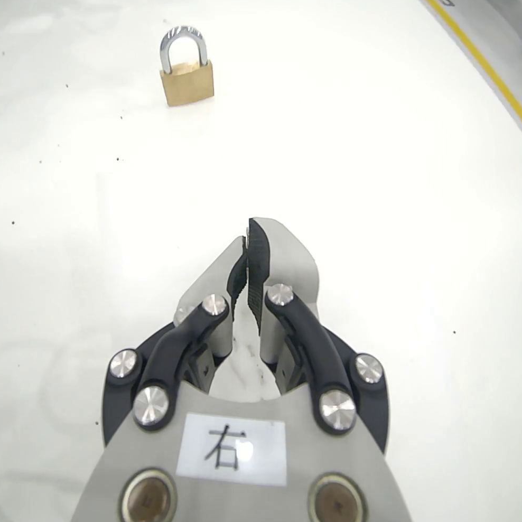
What is the longest measurement of the padlock?
Estimated 5.9 cm.
Any idea how wide the padlock is?
4.0 cm, roughly.
What's the depth of the silver shackle in this frame?
Its depth is about 18.0 cm.
